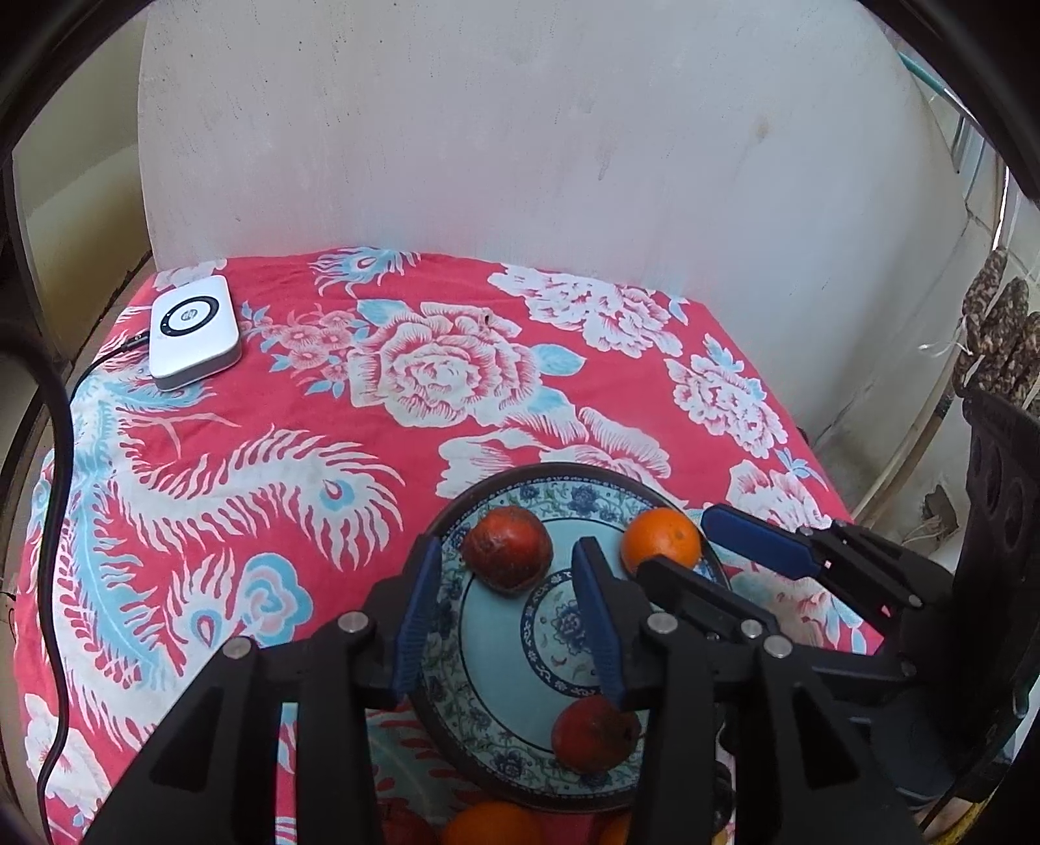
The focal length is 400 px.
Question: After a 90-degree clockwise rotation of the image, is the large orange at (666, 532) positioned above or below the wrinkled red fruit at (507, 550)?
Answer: below

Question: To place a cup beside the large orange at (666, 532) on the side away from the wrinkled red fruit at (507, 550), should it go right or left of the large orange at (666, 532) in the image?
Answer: right

